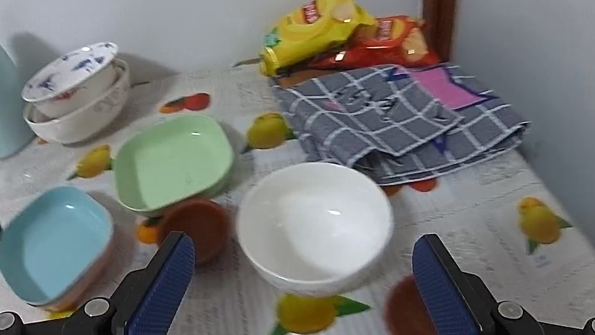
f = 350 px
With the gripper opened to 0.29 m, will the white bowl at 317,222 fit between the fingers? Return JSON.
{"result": true}
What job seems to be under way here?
Handling or arranging bowls
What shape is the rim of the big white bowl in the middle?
Its rim is round.
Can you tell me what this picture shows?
A gripper is over a table with a fruit-patterned cover, where there are bowls in several colours, a folded checked cloth and some bright snack bags.
